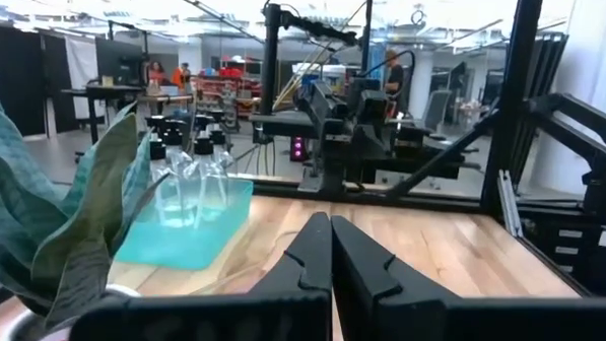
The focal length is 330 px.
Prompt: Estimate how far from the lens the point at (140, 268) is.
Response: 19.1 inches.

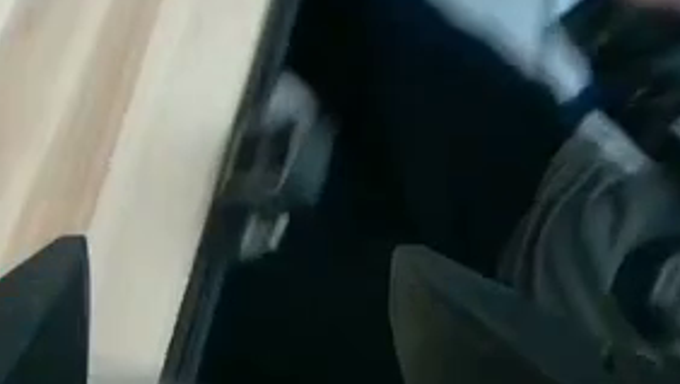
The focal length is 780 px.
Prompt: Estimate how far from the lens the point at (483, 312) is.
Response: 3.5 inches.

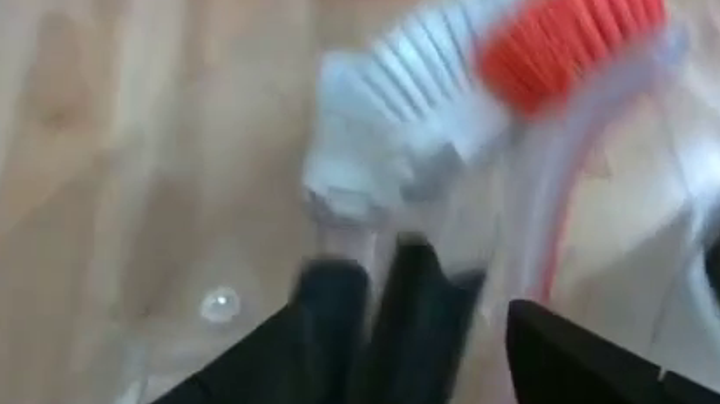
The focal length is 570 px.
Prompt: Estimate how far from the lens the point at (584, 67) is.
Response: 6.6 inches.

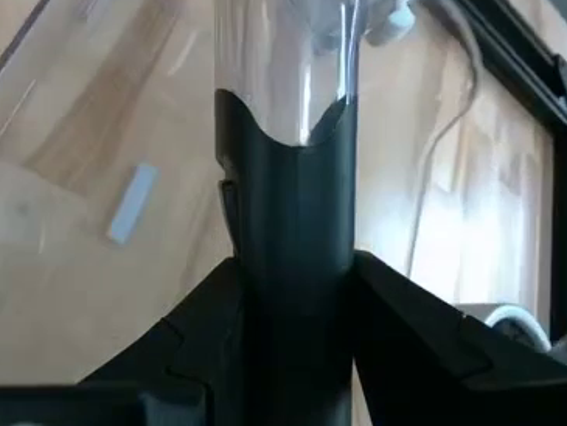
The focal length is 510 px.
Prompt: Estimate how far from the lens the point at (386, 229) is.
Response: 13.4 inches.

